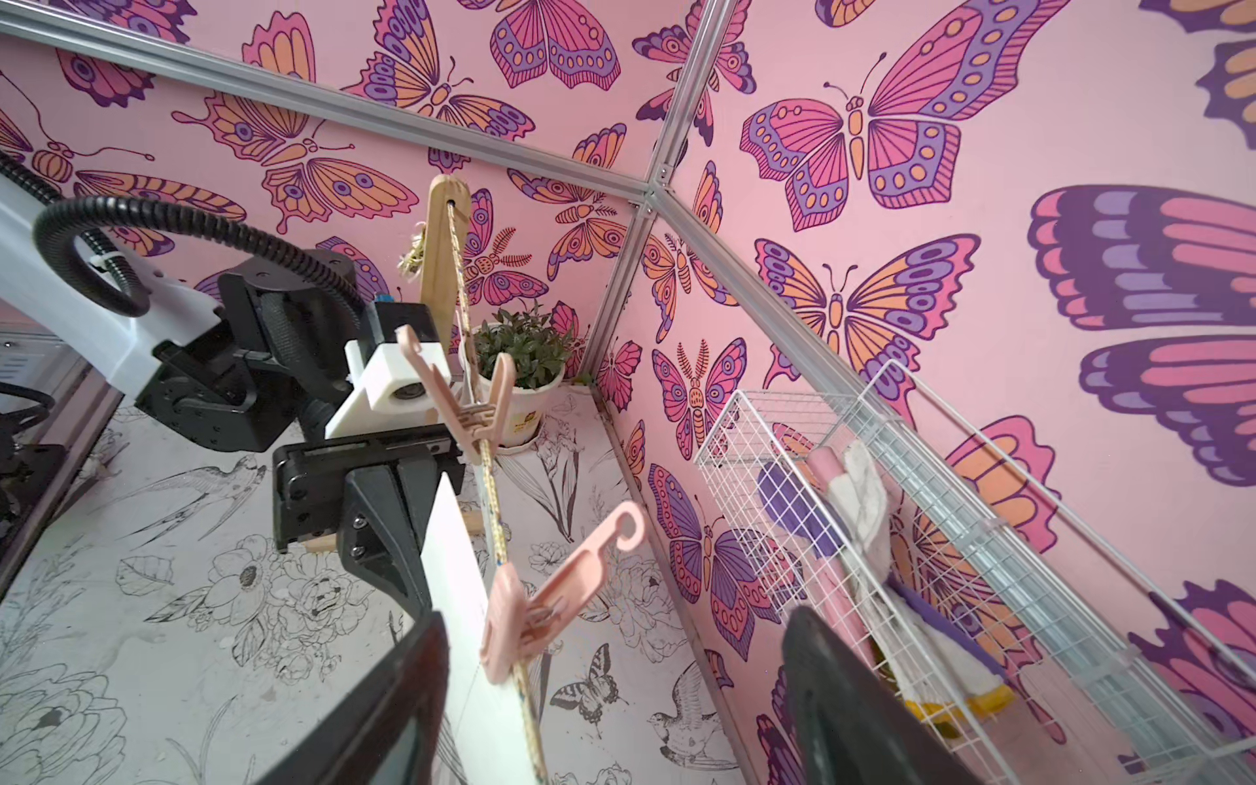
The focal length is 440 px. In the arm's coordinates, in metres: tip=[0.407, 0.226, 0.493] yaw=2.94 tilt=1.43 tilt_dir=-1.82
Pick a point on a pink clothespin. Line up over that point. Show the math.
Pink clothespin: pixel (521, 625)
Where the gripper would land: (537, 760)
Offset right in the picture ~ -0.016 m
Offset up in the picture ~ 0.024 m
Picture right, in the arm's axes = (cos(yaw), sin(yaw)) = (cos(2.94), sin(2.94)) = (-0.980, 0.200)
Picture up, in the arm's axes = (-sin(yaw), cos(yaw)) = (-0.200, -0.980)
Move = offset right * picture right + offset up * picture up = -0.016 * (-0.980, 0.200) + 0.024 * (-0.200, -0.980) = (0.011, -0.027) m
Goal = tip + move = (0.407, 0.226) + (0.011, -0.027) = (0.418, 0.199) m
Length of the move = sqrt(0.011**2 + (-0.027)**2) = 0.029 m
Lined up before moving (within 0.02 m)? 0.029 >= 0.02, so no
